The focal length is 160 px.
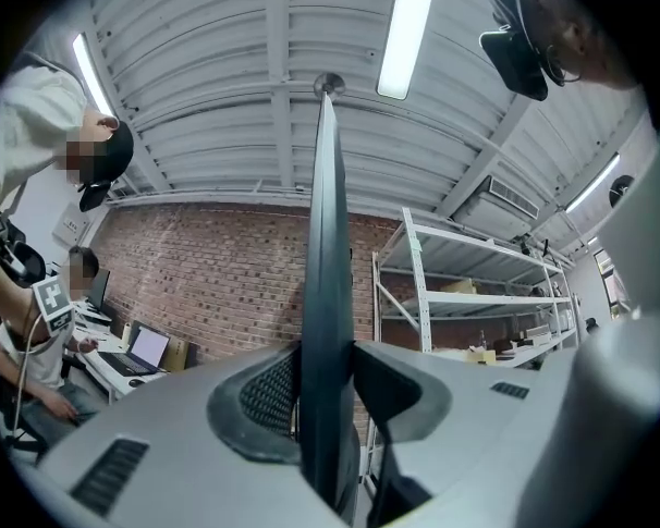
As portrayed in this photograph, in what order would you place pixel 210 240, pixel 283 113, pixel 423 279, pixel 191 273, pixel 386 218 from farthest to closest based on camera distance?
pixel 386 218
pixel 210 240
pixel 191 273
pixel 283 113
pixel 423 279

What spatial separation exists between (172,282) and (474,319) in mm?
3098

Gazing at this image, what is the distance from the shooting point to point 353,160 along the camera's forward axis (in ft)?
5.166

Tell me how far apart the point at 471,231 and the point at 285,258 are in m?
2.288

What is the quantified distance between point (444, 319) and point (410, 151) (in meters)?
1.686

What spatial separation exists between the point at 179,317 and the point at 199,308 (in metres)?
0.238

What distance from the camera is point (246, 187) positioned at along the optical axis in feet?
5.959

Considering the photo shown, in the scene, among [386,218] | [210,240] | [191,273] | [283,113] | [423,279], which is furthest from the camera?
[386,218]

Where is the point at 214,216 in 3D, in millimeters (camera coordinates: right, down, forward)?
(-1325, -551, 1597)

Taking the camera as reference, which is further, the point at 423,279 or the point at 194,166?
the point at 194,166

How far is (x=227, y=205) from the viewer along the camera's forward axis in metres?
1.679

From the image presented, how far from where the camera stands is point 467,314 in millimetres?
1310

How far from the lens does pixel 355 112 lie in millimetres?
1129

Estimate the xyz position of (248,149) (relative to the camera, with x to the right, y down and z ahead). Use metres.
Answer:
(-0.882, -1.260, 1.465)

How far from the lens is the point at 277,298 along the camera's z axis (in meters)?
1.306

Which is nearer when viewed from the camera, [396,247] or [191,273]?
[396,247]

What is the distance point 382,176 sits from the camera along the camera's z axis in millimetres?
1713

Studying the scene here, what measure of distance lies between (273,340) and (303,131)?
74.40 inches

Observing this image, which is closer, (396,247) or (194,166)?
(396,247)

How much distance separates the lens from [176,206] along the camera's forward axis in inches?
63.79

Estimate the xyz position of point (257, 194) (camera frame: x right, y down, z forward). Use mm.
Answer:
(-761, -739, 1564)

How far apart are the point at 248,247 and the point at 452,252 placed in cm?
177.4

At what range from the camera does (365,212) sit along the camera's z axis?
1791 mm
